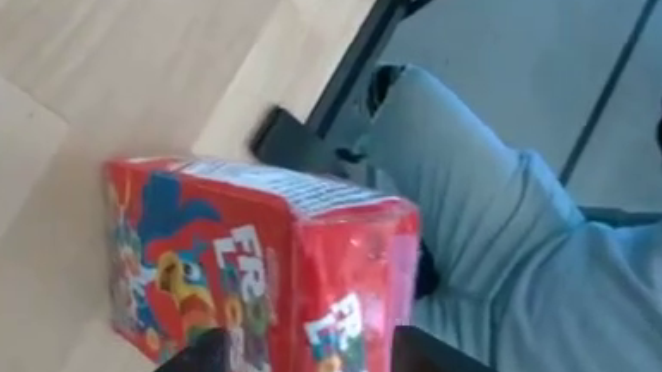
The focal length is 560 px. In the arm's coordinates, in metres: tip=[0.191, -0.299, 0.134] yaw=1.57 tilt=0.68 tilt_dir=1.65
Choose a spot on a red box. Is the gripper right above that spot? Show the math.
Red box: at (260, 250)
Going straight down, the gripper lands at: (55, 214)
Gap right in the picture ≈ 0.020 m
Gap up in the picture ≈ 0.006 m (measured parallel to the ground, though from here the point appears below the landing spot)
Picture right, in the arm's axes = (cos(yaw), sin(yaw)) = (cos(1.57), sin(1.57)) = (0.001, 1.000)
Picture up, in the arm's axes = (-sin(yaw), cos(yaw)) = (-1.000, 0.001)
Move = gap right × picture right + gap up × picture up = 0.020 × (0.001, 1.000) + 0.006 × (-1.000, 0.001) = (-0.006, 0.020) m
New position = tip + move = (0.191, -0.299) + (-0.006, 0.020) = (0.185, -0.279) m
Distance to move = √((-0.006)² + 0.020²) = 0.021 m
Lined up (within 0.02 m)? 0.021 ≥ 0.02, so no
